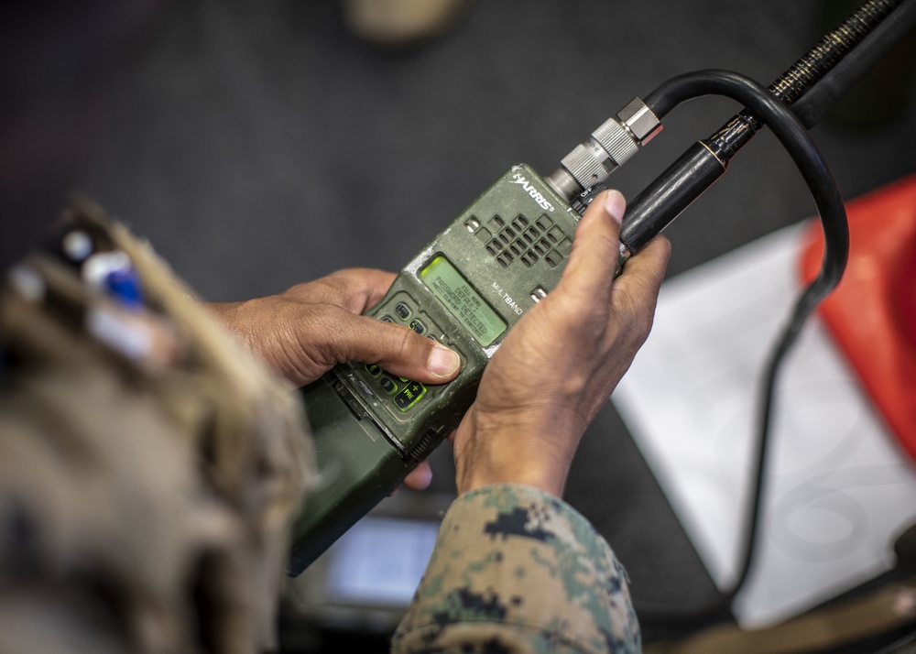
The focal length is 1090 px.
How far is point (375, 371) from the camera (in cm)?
55.5
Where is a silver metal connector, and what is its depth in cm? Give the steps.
Position in the image: (605, 149)
Endpoints: (556, 190), (651, 111)
Size in the image = √((651 − 556)² + (190 − 111)²) = 124 px
Real size ≈ 6.1 cm
Depth = focal length × real size / size in the image = 1090 × 6.1 / 124 = 53.6 cm
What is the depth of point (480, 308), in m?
0.546
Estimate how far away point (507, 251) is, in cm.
54.5
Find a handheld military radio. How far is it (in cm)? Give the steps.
Position in the image: (457, 319)
Endpoints: (292, 572), (637, 99)
Size in the image = √((637 − 292)² + (572 − 99)²) = 585 px
Real size ≈ 29.2 cm
Depth = focal length × real size / size in the image = 1090 × 29.2 / 585 = 54.4 cm
